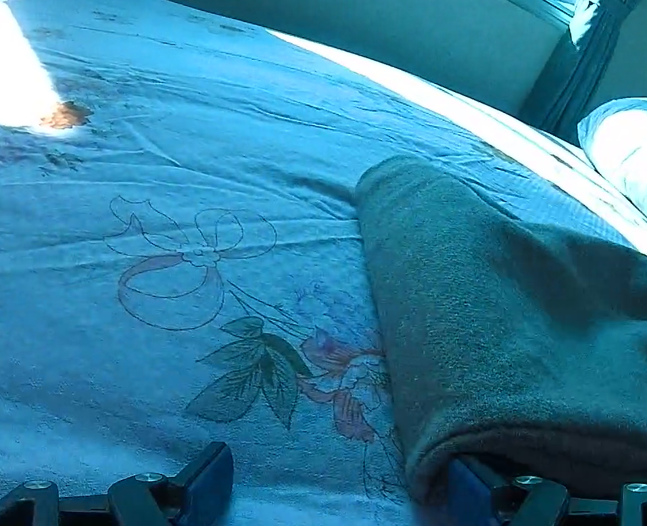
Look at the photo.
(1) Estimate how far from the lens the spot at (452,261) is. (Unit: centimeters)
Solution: approx. 22 centimeters
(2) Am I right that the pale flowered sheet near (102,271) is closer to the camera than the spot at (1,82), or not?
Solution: yes
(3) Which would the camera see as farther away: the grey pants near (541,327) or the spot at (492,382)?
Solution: the grey pants near (541,327)
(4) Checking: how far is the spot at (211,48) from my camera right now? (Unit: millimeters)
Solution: approx. 713 millimeters
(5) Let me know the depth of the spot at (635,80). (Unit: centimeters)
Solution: approx. 163 centimeters
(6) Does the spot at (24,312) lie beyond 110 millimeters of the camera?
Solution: yes
